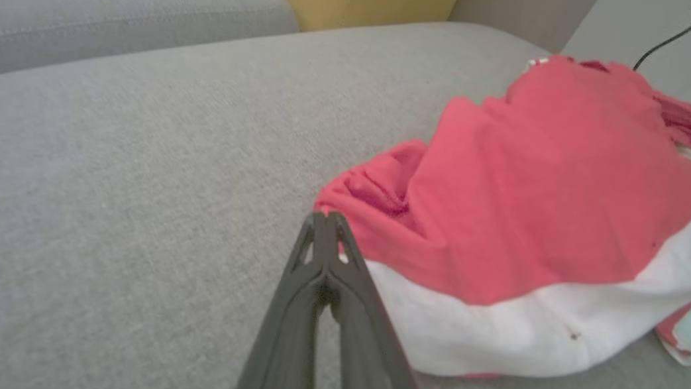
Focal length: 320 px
Input: So how far is point (676, 365) from point (474, 31), in inches? Leave out the unit.
Output: 18
Input: Find the distance between point (676, 365) and the camera. [inches] Leave out the unit.
Output: 7
Input: I want the one farther from the camera, point (474, 31) or point (99, 301).
Output: point (474, 31)
Input: depth of point (48, 26) relative to point (511, 103), how much more
[inches] Leave out the unit.
Output: 5
Input: Which is the closer of the two, point (224, 378) or point (596, 297)?
Output: point (224, 378)
